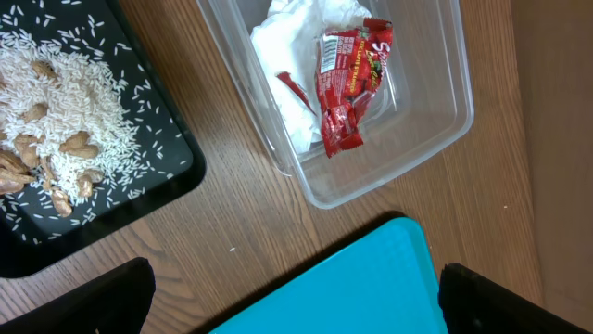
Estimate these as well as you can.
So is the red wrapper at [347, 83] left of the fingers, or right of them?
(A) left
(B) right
(B)
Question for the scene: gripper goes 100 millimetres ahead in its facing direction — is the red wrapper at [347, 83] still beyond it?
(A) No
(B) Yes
(B)
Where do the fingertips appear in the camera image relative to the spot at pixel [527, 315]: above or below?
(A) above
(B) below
(A)
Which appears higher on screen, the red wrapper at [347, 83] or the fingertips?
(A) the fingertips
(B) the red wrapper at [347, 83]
(B)
